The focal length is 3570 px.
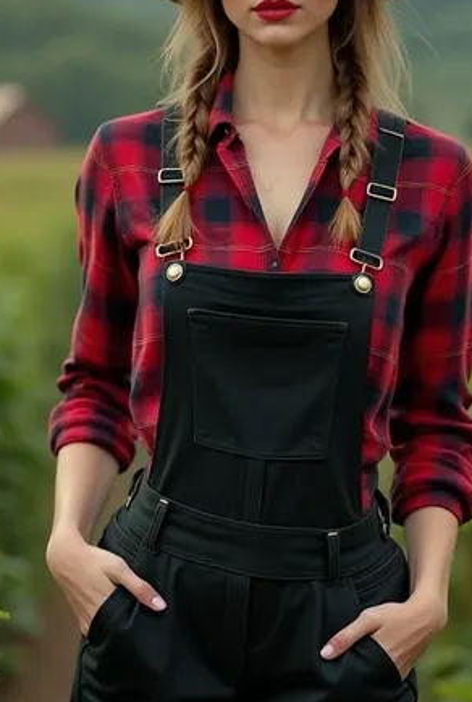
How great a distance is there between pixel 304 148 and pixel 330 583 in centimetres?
69

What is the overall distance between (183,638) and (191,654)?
0.02 m

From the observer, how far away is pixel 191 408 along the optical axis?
4821 mm

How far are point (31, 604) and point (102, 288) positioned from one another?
814 centimetres

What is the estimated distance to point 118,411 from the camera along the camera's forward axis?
5.53 meters

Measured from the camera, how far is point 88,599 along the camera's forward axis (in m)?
4.96

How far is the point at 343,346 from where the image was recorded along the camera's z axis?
4.73 metres

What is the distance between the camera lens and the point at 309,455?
15.5ft

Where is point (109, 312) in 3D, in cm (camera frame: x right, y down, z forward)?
(-19, -6, 548)

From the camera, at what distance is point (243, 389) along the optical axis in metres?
4.74

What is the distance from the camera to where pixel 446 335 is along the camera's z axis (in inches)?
207

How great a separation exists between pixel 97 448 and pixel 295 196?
0.62m

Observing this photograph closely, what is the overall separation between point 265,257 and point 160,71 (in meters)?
0.84

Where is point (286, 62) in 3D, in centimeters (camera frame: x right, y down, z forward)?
(7, -42, 519)

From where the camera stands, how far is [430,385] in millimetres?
5315

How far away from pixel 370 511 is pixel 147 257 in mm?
481

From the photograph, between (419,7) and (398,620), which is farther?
(419,7)

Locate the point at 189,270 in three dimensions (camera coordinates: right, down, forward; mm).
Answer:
(-62, -108, 4836)

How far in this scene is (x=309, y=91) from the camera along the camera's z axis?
17.1 feet

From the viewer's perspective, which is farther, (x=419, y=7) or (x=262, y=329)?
(x=419, y=7)
